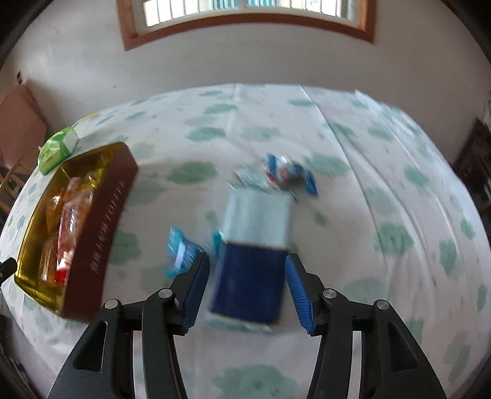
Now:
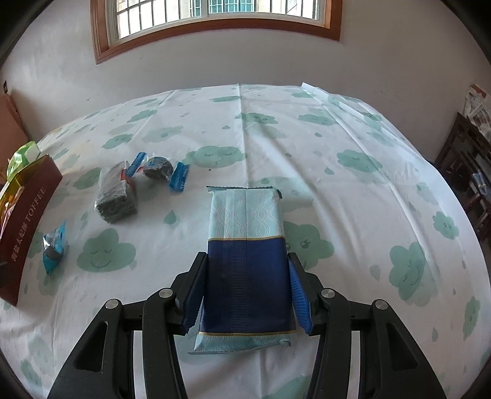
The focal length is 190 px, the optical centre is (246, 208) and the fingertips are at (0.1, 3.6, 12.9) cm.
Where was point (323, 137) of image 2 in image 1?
[390, 153]
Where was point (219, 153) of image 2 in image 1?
[329, 162]
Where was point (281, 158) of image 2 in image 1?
[374, 172]
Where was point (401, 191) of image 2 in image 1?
[441, 201]
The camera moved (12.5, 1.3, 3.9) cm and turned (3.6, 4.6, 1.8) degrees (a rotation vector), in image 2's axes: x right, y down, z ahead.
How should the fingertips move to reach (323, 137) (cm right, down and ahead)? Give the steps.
Match in image 1: (390, 153)
Lens distortion: too large to triangulate
Depth by eye: about 24.3 cm
Right of the camera: about 11.1 cm
Down from the camera: about -10.2 cm
Offset = (right, down, depth) - fingertips = (11.1, -10.2, 24.3) - (0.1, 3.6, 12.9) = (11.0, -13.8, 11.4) cm
Between the fingers? no
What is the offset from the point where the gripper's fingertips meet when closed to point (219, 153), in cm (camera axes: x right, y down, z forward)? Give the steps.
Match in image 1: (329, 162)
Lens distortion: too large to triangulate
Depth by eye: about 21.1 cm
Right of the camera: about -3.1 cm
Down from the camera: about -6.3 cm
Offset = (right, down, depth) - fingertips = (-3.1, -6.3, 21.1) - (0.1, 3.6, 12.9) = (-3.2, -9.9, 8.2) cm
Between the fingers? no
